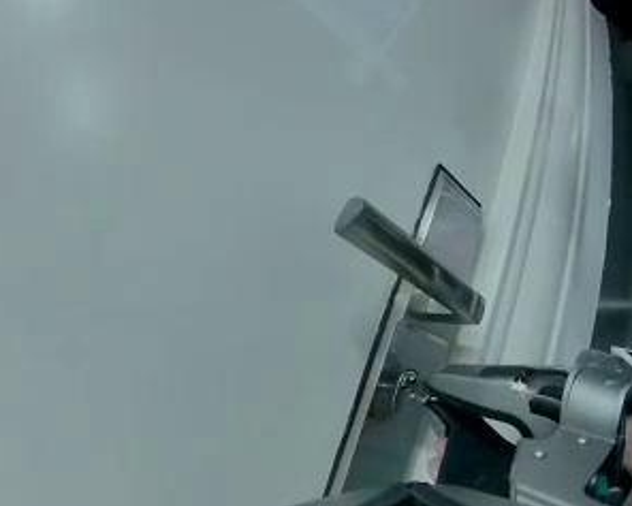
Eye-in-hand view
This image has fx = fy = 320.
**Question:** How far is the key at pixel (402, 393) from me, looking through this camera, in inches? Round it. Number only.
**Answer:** 9

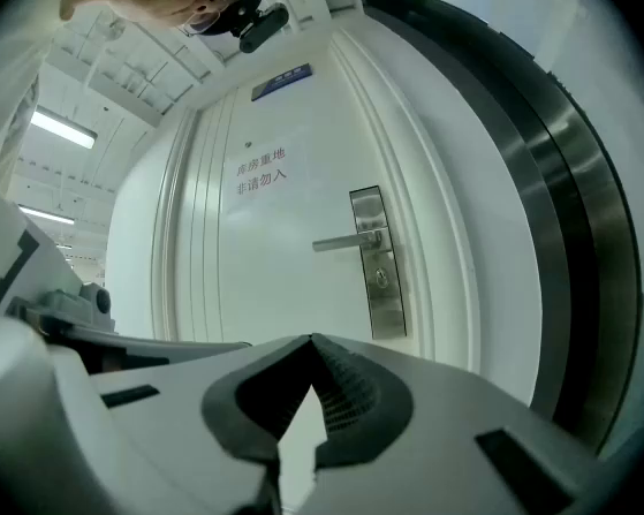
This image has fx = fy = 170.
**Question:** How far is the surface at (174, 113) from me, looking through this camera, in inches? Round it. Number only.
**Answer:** 32

